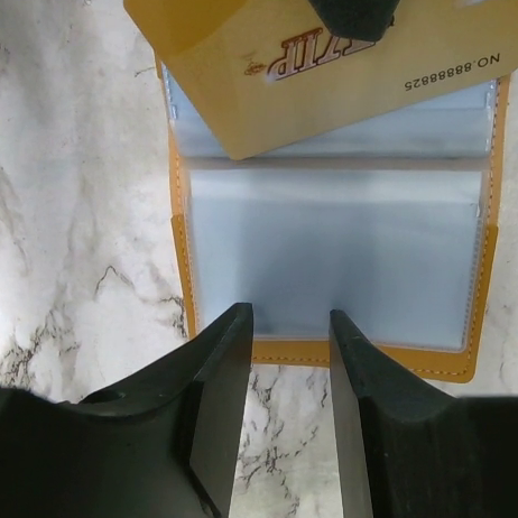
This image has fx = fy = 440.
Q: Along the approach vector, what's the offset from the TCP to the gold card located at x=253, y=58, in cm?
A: about 2.5 cm
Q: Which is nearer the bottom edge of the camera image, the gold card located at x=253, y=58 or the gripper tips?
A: the gripper tips
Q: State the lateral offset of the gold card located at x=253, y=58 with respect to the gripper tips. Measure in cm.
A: 0.6 cm to the left
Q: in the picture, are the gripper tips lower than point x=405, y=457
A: no
